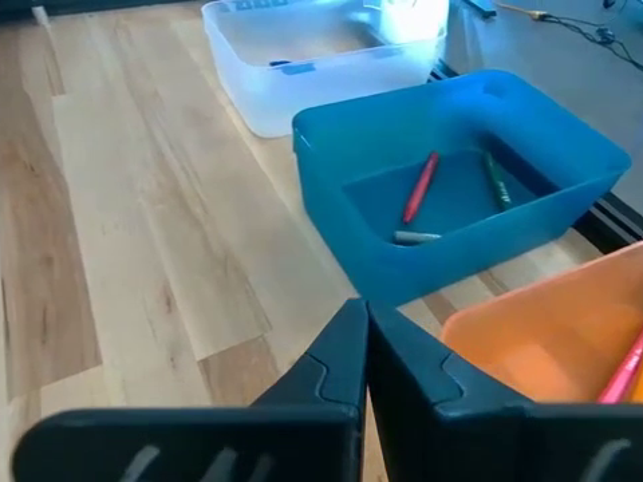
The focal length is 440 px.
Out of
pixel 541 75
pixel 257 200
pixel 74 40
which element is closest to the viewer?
pixel 257 200

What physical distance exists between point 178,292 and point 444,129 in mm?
233

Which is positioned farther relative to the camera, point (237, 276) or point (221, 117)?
point (221, 117)

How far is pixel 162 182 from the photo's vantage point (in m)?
0.321

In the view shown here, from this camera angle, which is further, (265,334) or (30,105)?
(30,105)

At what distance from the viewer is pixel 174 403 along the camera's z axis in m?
0.217

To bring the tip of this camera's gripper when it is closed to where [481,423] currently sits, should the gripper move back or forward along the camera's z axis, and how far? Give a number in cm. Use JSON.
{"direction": "back", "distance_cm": 6.5}

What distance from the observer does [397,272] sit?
222 millimetres

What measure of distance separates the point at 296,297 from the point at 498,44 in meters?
2.757

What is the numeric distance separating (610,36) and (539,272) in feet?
10.601

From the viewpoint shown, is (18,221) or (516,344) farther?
(18,221)

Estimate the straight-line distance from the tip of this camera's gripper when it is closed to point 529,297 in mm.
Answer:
130

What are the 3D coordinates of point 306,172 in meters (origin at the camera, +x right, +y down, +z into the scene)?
(-0.009, -0.043, 0.273)

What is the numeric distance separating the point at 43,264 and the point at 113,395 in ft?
0.339

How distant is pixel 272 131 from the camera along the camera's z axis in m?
0.361

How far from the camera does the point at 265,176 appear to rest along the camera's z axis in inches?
13.16

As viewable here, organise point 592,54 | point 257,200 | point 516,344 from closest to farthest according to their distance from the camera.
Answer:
point 516,344 < point 257,200 < point 592,54

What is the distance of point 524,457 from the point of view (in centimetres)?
3.7

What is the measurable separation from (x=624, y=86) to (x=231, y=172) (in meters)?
2.710

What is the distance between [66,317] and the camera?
0.244m

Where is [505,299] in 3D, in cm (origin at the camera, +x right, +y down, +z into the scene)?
(8.3, 2.6, 19.4)

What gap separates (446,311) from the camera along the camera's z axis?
0.264m

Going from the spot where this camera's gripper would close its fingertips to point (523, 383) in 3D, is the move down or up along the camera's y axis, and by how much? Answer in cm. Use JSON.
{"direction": "down", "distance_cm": 5.9}

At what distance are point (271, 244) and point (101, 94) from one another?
23.6cm

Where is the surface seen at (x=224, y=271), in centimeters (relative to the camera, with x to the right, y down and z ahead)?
(-6.0, 1.9, 27.2)

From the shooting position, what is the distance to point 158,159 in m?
0.338

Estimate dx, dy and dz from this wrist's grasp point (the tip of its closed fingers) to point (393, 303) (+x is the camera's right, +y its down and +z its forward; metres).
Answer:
(0.030, 0.018, 0.147)
